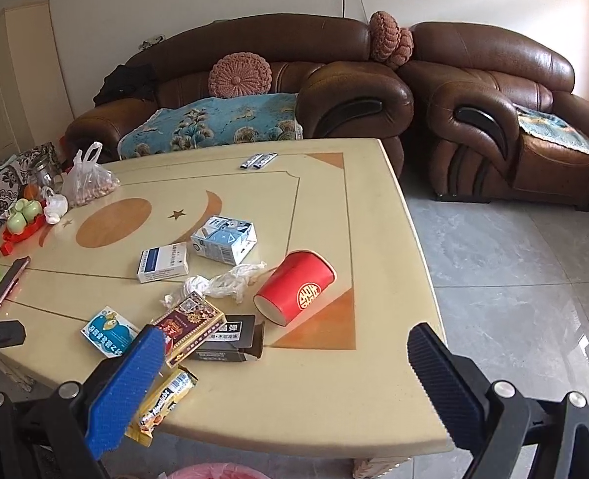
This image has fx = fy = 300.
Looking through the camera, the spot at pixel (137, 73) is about 156.7 centimeters away.
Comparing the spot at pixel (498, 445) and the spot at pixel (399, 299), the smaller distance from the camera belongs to the spot at pixel (498, 445).
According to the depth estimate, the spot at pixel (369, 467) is 40.1 centimeters from the camera.
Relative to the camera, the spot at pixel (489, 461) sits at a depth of 4.3 centimeters.
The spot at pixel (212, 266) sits 46.7 centimeters from the camera.
